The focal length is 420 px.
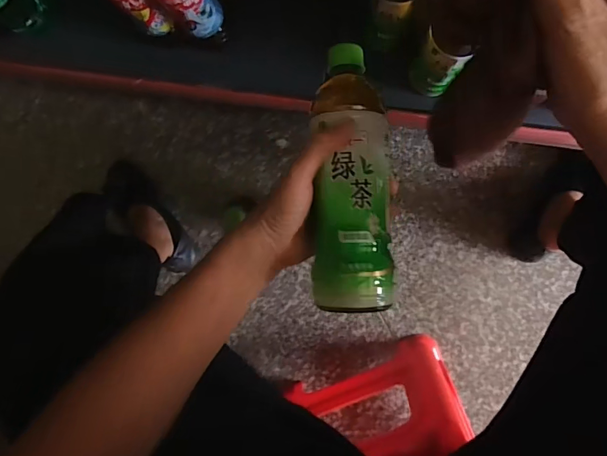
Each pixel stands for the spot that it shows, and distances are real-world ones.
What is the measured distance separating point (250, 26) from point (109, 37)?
1.050ft

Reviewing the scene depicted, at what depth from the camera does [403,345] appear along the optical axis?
76.3 cm

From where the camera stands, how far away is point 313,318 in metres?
0.788

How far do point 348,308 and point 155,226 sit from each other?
1.679ft

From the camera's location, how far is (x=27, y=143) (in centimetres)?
92.2

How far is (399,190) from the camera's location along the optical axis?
0.780m

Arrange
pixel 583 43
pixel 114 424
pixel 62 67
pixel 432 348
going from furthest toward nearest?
pixel 62 67 > pixel 432 348 > pixel 114 424 > pixel 583 43

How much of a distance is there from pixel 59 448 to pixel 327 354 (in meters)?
0.567

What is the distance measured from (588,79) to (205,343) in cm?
28.8

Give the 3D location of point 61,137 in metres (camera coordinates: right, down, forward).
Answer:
(-0.515, -0.196, 0.897)

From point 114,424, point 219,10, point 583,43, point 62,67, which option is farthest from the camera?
point 62,67

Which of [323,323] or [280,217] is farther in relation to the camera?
[323,323]

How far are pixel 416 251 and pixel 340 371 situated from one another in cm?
25.9

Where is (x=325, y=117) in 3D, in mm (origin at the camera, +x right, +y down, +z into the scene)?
(17, -86, 319)

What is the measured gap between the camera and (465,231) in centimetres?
76.3

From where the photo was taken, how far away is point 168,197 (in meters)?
0.848

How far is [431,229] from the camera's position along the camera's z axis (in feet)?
2.511

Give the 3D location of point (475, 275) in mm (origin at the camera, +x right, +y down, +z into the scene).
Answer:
(312, 84, 761)

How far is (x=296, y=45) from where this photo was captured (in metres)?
0.731

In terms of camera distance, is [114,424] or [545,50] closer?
[545,50]

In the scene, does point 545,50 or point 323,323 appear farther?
point 323,323

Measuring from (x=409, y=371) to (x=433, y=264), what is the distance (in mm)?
200

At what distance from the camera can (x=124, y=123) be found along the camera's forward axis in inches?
34.21
